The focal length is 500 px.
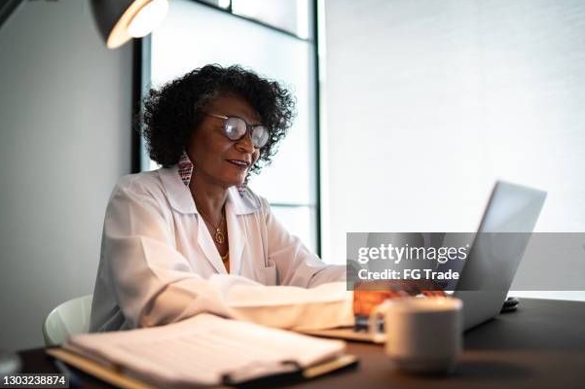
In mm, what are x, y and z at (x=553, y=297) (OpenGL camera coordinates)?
(1574, -620, -3032)

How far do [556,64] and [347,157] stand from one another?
4.95 feet

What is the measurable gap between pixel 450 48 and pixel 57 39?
2.45 metres

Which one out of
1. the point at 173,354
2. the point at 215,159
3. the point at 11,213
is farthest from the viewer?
the point at 11,213

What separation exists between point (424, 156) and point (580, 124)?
95cm

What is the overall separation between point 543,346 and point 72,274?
222cm

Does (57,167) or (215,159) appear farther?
(57,167)

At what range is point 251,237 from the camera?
192 centimetres

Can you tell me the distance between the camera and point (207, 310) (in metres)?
0.99

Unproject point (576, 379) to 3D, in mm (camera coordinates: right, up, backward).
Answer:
(384, -251, -679)

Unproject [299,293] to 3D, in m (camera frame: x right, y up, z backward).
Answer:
(0.01, -0.21, -1.08)

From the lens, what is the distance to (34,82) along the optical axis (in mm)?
2391

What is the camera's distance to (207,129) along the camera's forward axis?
1864 mm

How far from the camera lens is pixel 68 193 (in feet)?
8.19

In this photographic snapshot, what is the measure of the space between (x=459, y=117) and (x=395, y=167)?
1.81 feet

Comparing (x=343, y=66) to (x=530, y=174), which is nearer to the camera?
(x=530, y=174)

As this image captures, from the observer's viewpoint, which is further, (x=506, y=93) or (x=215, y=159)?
(x=506, y=93)

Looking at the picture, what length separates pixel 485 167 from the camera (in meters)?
3.28

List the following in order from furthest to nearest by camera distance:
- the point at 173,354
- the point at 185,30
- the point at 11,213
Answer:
the point at 185,30, the point at 11,213, the point at 173,354

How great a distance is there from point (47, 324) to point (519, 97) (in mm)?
2941

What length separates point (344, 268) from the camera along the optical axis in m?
1.58

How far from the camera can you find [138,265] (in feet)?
3.68

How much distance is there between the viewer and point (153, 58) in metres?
2.85
